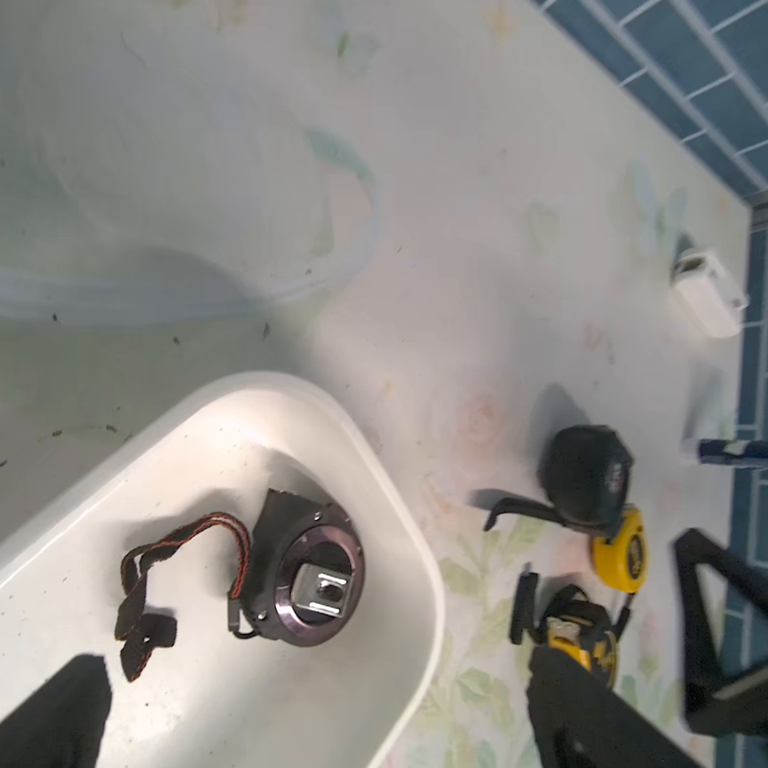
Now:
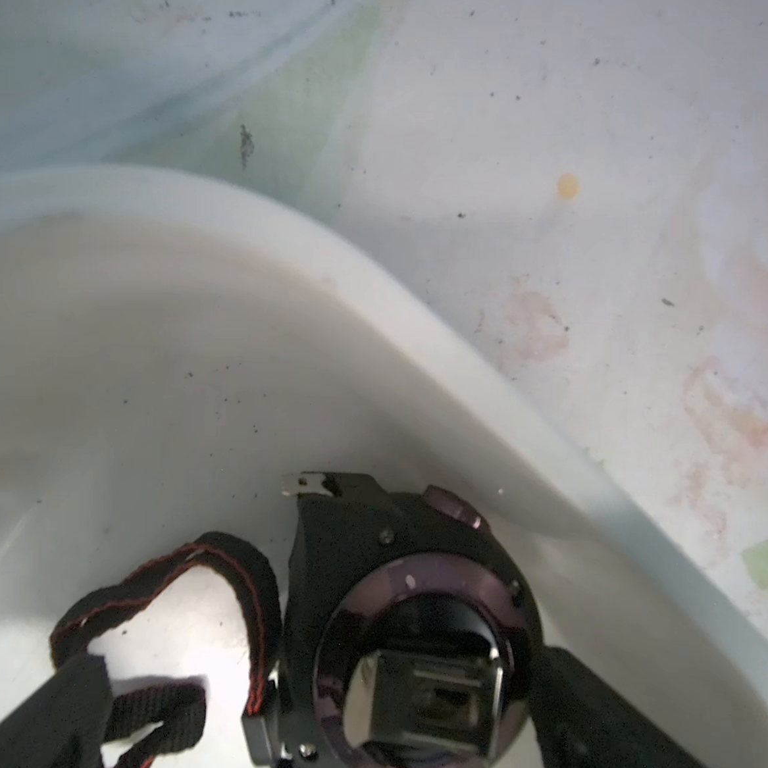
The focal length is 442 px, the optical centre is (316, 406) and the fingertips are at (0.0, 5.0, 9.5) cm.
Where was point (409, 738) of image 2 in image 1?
[313, 606]
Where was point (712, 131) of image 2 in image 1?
[438, 378]
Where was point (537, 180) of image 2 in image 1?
[377, 379]
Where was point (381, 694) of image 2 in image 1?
[305, 584]
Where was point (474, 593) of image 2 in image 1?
[348, 546]
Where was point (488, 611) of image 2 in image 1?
[353, 555]
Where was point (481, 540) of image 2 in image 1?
[349, 527]
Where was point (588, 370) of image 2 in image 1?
[388, 466]
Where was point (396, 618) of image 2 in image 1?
[316, 551]
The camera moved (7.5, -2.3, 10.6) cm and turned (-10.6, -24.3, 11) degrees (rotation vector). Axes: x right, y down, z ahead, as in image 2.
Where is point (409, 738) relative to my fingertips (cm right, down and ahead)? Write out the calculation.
Match in image 1: (313, 606)
Lens distortion: small
Corrected for the turn = (313, 606) rotated by (10.6, 24.3, -11) degrees = (539, 507)
Shift in y = 507 − 738 = -231 px
Pixels from centre = 507 − 406 = 101 px
Depth = (focal length × move down − pixels from centre × move ahead) / shift = (442 × (-2.3) − 101 × 10.6) / (-231) = (-1016.6 − 1070.6) / (-231) = -2087.2 / (-231) = 9.0 cm
Right of the camera ≈ 1.9 cm
Down from the camera ≈ 6.3 cm
Offset = (right, down, depth) − fingertips = (1.9, 6.3, 9.0) − (0.0, 5.0, 9.5) = (1.9, 1.3, -0.5) cm
Between the fingers? yes
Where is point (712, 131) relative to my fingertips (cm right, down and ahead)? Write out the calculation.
Match in image 1: (438, 378)
Lens distortion: small, but non-square pixels can throw off triangulation
Depth ≈ 11.7 cm
Right of the camera ≈ 10.5 cm
Down from the camera ≈ -6.8 cm
Offset = (right, down, depth) − fingertips = (10.5, -6.8, 11.7) − (0.0, 5.0, 9.5) = (10.5, -11.8, 2.2) cm
Between the fingers? no
